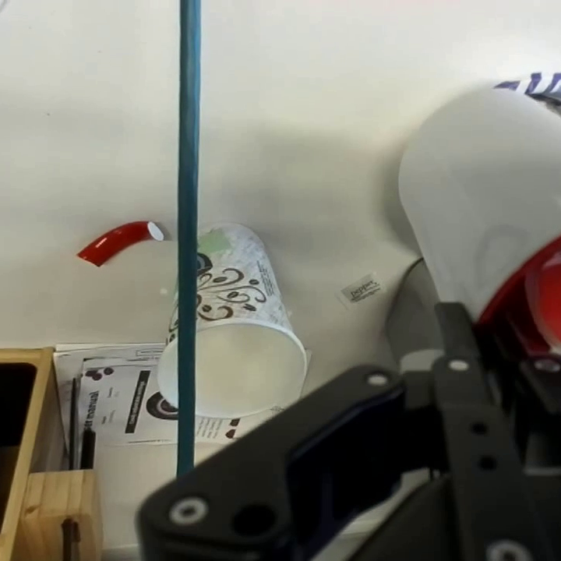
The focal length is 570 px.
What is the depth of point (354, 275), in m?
0.466
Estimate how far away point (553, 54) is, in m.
0.374
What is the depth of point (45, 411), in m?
0.413
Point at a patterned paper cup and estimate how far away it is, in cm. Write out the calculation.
Position in the image: (250, 349)
Edge pixels: (250, 230), (250, 414)
Size in pixels = 414 - 230 = 184 px
Physical size: about 12.7 cm
Distance = focal length * physical size / size in pixels = 570 * 12.7 / 184 = 39.3 cm
